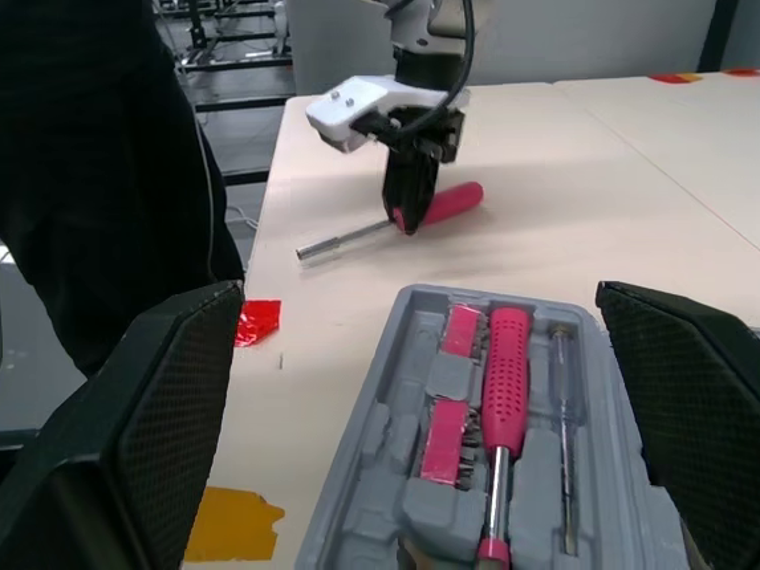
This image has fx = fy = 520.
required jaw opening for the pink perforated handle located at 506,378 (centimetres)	2.2
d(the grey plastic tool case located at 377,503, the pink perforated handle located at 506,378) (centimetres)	9.1
